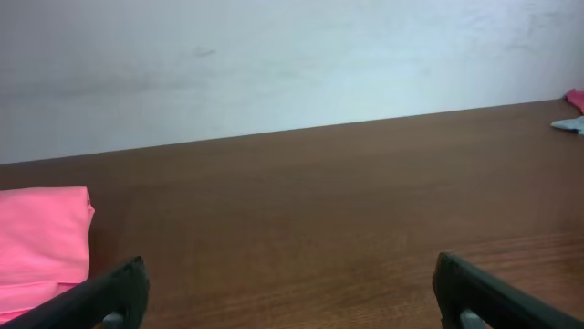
[request] which is nearer, the surface at (201, 238) or the surface at (411, 58)
[reply] the surface at (201, 238)
[request] Where along the depth axis is the surface at (218, 219), counting from the camera?
[reply] 38.9 cm
[request] From where this photo was taken, how far away is the surface at (237, 170)?
[reply] 49.8 cm
[request] How much is the distance from the surface at (237, 170) to the surface at (453, 218)?
[reply] 32.5 cm
[request] For this image, determine the depth of the surface at (146, 237).
[reply] 36.6 cm
[request] depth from camera for the surface at (453, 218)
[reply] 36.6 cm
[request] Is distance camera to the surface at (547, 75) smaller than 170 cm? True or false?
[reply] true
